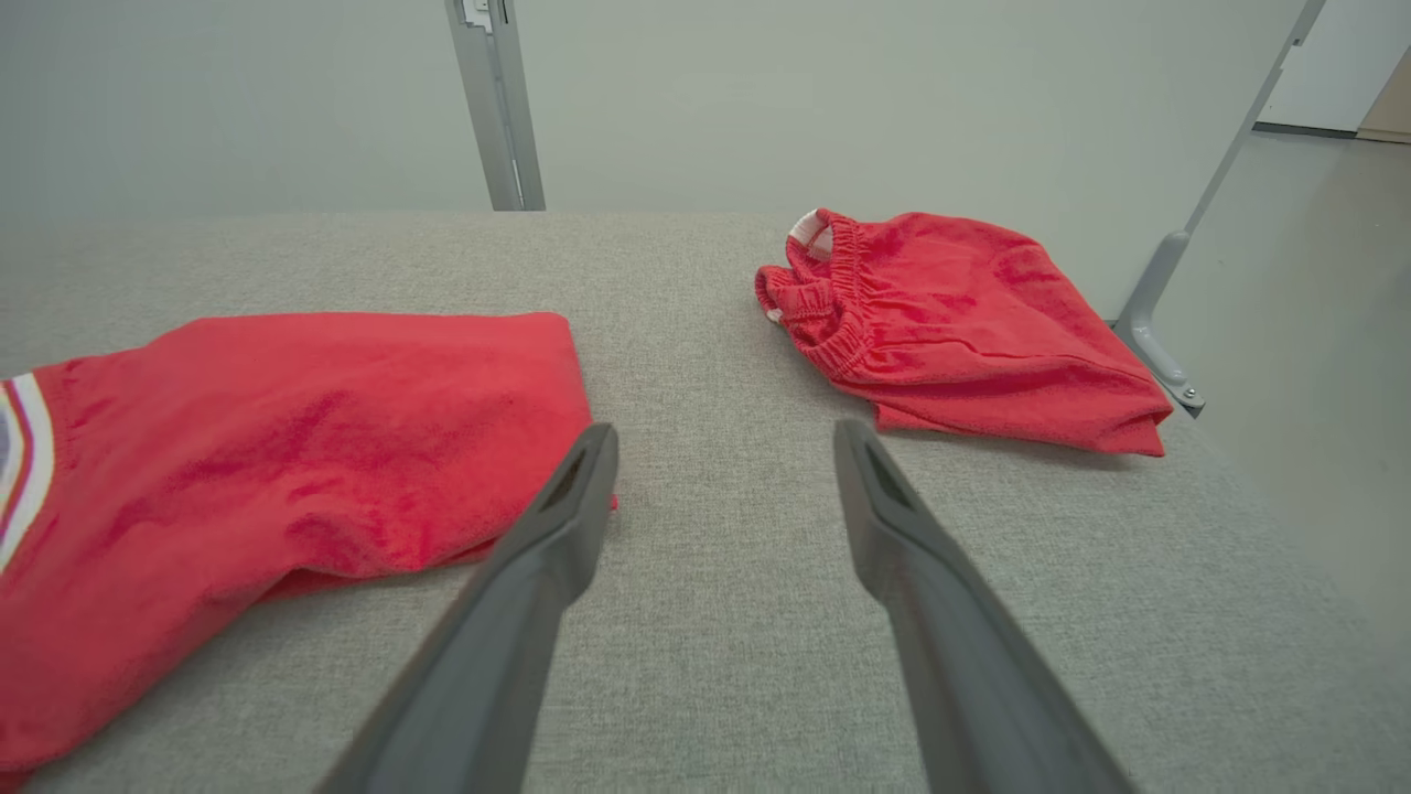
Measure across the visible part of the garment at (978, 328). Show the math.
Real size ≈ 18.8 cm
Opposite edges: (762, 307), (1120, 343)
Size in pixels = √((1120 - 762)² + (343 - 307)²) = 360 px
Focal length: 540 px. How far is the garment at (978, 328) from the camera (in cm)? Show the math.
Depth = focal length × real size / size in pixels = 540 × 18.8 / 360 = 28.2 cm
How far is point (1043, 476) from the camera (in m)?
0.244
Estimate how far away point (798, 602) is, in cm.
19.7
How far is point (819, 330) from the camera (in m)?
0.261
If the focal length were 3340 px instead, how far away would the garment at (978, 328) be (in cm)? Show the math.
Depth = focal length × real size / size in pixels = 3340 × 18.8 / 360 = 174.4 cm
